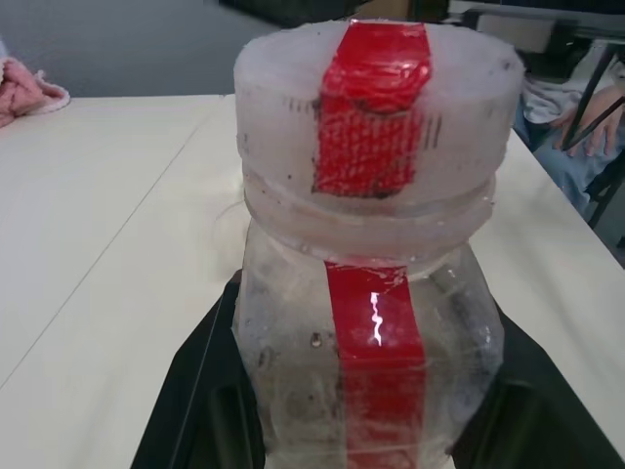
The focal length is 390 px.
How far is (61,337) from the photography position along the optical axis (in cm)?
25.1

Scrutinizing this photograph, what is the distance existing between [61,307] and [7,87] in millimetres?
496

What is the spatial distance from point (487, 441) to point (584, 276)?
0.263 metres

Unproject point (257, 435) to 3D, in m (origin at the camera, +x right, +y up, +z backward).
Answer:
(-0.009, -0.032, -0.062)

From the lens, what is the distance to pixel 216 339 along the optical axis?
0.210 feet

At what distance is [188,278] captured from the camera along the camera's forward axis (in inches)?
11.28

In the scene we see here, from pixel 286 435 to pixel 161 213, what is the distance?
329mm

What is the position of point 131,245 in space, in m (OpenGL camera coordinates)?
(-0.153, -0.008, -0.322)

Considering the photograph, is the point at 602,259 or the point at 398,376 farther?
the point at 602,259

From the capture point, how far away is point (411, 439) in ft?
0.207

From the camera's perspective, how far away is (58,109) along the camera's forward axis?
0.619 metres

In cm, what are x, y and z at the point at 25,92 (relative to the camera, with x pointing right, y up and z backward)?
(-44.3, 22.2, -58.4)

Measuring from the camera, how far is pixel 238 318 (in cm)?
6.6

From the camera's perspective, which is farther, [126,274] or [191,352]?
[126,274]

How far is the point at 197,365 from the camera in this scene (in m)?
0.060

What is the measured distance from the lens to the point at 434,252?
0.062m

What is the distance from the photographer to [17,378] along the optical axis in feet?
0.751

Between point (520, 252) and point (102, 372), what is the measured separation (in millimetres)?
298

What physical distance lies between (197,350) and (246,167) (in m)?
0.031

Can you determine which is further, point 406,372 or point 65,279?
point 65,279

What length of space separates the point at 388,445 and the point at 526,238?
287mm
